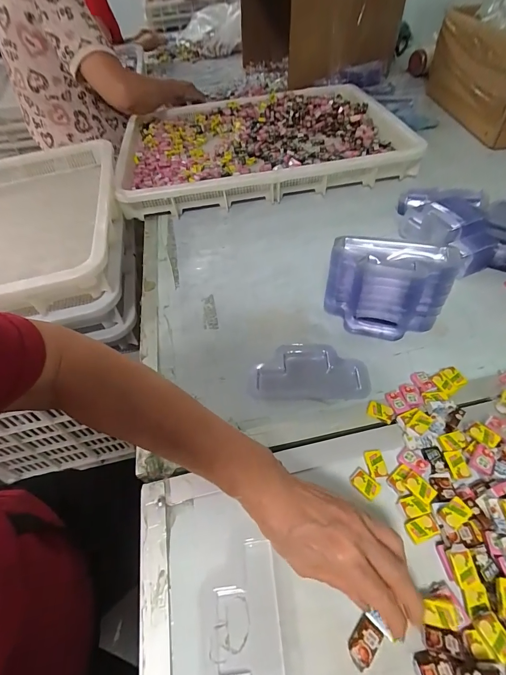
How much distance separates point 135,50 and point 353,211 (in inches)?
48.34

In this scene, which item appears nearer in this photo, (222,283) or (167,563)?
(167,563)

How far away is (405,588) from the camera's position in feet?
0.832

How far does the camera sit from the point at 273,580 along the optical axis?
11.33 inches

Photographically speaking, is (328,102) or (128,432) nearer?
(128,432)

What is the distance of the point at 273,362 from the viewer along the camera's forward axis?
0.421 m

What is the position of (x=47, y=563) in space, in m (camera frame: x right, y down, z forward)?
(-0.204, 0.224, 0.332)

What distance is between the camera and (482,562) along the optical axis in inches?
10.66

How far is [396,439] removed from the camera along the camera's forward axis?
1.157 feet

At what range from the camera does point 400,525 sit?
0.302 metres

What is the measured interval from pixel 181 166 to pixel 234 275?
354 millimetres

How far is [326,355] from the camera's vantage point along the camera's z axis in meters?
0.419

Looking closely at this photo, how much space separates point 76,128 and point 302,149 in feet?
1.991

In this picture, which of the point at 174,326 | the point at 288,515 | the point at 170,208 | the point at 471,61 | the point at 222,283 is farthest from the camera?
the point at 471,61

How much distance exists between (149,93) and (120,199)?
30.6 centimetres

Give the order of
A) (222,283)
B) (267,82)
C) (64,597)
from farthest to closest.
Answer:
(267,82)
(222,283)
(64,597)

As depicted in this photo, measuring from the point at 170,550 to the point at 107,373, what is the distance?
17.5cm

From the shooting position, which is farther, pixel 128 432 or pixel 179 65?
pixel 179 65

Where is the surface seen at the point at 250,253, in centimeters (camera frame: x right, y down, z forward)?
(-0.4, -14.7, 58.4)

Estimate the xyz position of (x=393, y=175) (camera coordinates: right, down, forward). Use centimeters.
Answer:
(29.0, -33.5, 69.2)

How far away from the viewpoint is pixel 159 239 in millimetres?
639

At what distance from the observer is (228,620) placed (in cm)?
27.4

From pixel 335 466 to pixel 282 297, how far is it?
0.844ft
